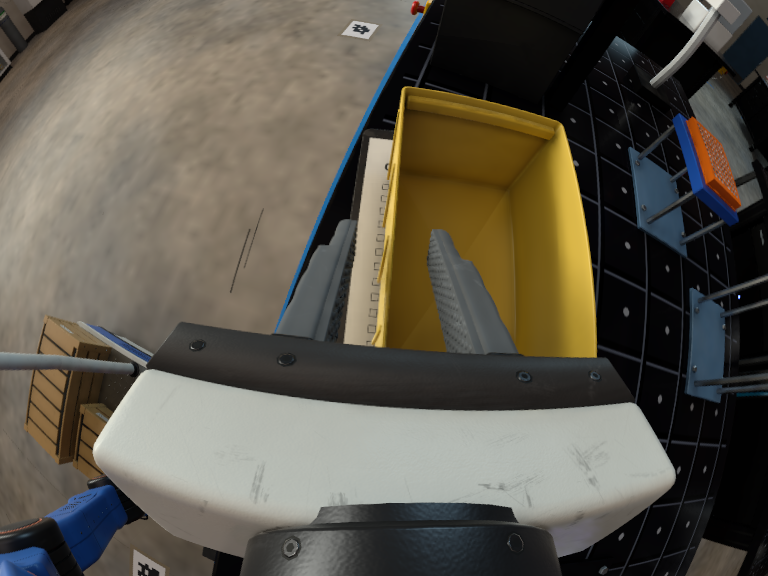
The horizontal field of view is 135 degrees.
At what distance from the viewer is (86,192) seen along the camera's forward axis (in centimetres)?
135.3

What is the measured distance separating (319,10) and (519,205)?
8.892ft

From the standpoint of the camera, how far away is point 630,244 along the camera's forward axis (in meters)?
0.366

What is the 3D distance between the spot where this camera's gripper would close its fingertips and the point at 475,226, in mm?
165

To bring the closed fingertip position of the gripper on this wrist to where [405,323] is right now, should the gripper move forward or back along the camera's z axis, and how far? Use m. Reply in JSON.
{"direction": "forward", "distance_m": 0.099}

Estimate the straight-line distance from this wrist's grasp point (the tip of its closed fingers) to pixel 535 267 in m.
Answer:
0.158

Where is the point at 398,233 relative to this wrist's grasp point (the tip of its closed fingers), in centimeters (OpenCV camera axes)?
(0.9, -2.6, 12.1)

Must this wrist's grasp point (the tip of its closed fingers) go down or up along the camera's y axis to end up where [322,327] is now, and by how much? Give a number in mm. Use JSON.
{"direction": "down", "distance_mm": 42}

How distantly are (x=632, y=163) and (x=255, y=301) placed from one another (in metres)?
1.335

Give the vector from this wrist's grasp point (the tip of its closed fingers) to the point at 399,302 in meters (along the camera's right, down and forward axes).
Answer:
(0.009, 0.043, 0.103)

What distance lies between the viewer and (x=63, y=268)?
122.7cm

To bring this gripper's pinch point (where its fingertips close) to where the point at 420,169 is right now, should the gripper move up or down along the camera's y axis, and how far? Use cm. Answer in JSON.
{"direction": "up", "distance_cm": 10.1}

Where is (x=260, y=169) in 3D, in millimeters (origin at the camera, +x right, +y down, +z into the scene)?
(-611, -587, 1456)

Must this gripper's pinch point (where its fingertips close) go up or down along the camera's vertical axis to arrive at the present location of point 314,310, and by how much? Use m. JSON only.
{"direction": "down", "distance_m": 0.037}

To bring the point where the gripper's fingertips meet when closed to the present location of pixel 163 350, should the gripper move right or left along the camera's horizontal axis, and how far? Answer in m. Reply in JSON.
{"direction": "left", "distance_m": 0.061}

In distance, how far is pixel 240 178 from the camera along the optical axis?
4.711ft

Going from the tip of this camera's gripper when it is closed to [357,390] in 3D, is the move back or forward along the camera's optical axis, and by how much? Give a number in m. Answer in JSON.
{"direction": "back", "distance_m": 0.139}

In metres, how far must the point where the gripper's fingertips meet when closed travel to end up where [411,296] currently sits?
0.114

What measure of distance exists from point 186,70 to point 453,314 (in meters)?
2.591

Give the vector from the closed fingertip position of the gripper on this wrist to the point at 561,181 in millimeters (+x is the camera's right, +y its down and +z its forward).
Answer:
(149, -63, 37)
